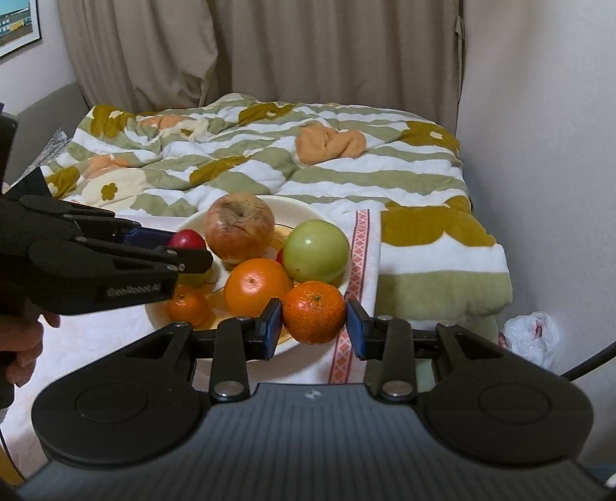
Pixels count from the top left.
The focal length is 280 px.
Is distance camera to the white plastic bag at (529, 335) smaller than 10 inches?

no

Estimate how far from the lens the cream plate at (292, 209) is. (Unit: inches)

~12.5 inches

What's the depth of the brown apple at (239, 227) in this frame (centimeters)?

~25.4 centimeters

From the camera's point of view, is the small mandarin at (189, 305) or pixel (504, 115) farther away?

pixel (504, 115)

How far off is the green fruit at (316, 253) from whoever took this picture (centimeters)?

~22.1 centimeters

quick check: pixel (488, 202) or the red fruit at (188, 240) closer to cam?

the red fruit at (188, 240)

